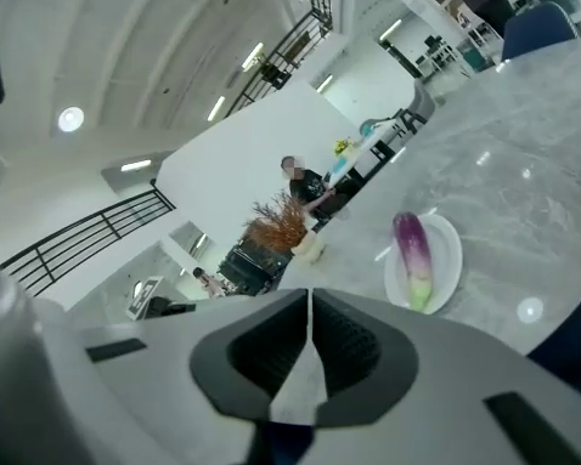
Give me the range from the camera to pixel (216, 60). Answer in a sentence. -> It's roughly 4.28 m from the lens.
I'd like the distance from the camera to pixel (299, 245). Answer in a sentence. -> It's roughly 0.61 m from the lens.
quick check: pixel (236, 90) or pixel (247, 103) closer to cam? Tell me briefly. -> pixel (247, 103)
